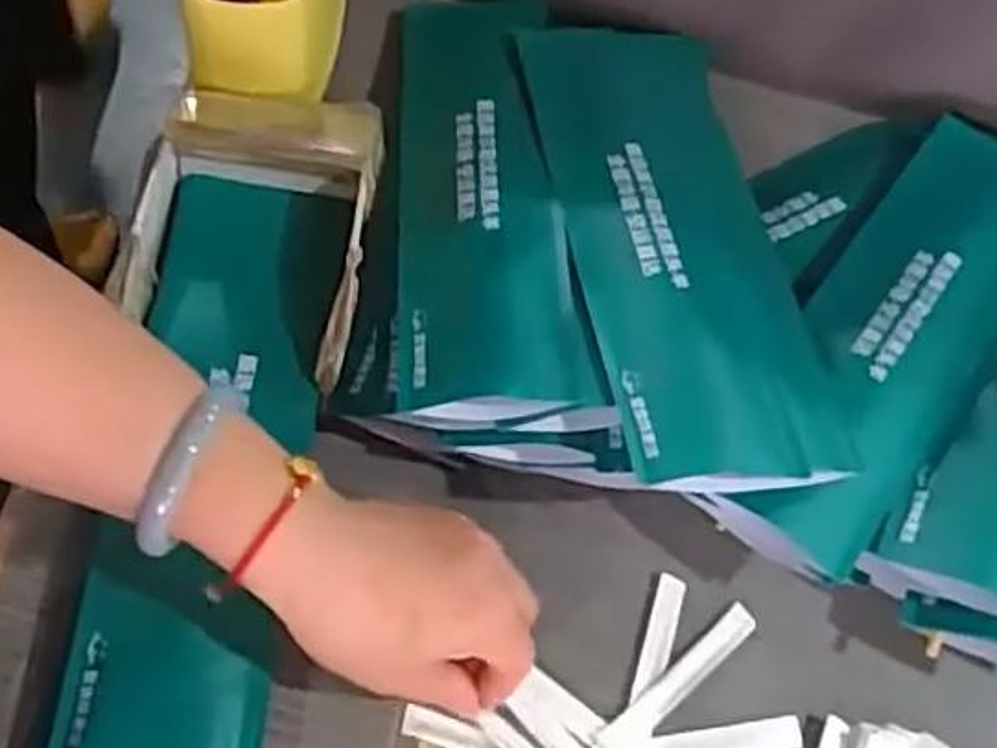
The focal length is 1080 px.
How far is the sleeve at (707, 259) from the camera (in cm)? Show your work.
Edges: (620, 31), (751, 490)
Actual size ~ 23.4 cm
Apparent size = sqrt((751 - 620)**2 + (490 - 31)**2) = 477 px
Distance = focal length * actual size / apparent size = 1080 * 23.4 / 477 = 53.0 cm
